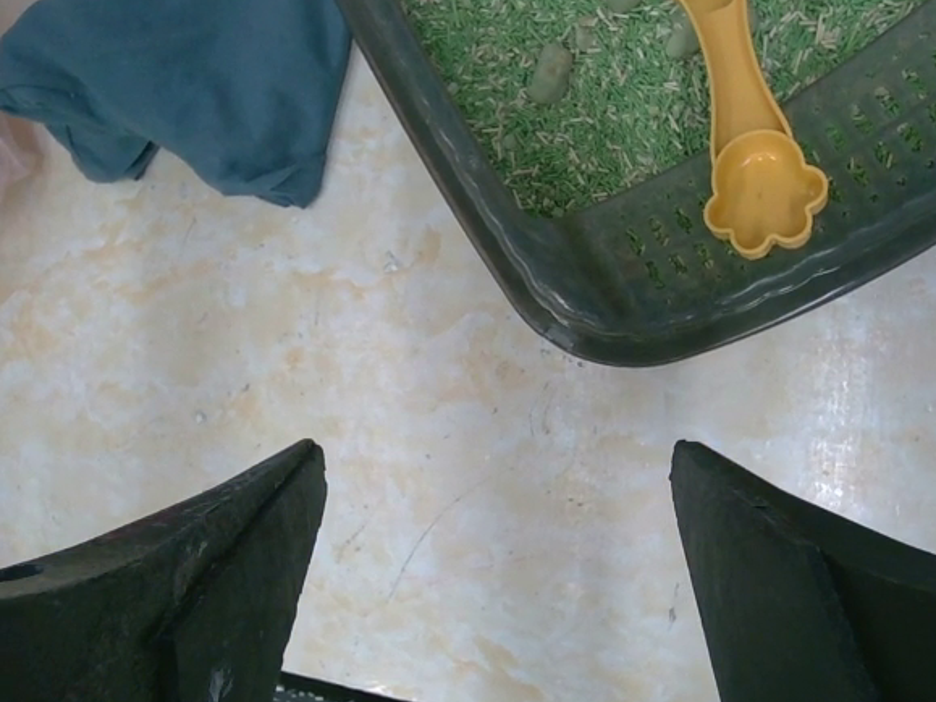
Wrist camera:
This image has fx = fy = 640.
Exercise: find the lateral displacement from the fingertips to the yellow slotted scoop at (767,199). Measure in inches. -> right by 3.6
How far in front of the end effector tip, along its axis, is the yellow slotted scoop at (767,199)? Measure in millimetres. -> 107
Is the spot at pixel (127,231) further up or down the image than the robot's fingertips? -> Up.
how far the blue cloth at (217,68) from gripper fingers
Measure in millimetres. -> 316
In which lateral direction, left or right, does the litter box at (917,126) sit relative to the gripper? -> right
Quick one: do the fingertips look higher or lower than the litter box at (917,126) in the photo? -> Lower.
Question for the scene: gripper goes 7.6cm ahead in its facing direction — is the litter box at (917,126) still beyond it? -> Yes.
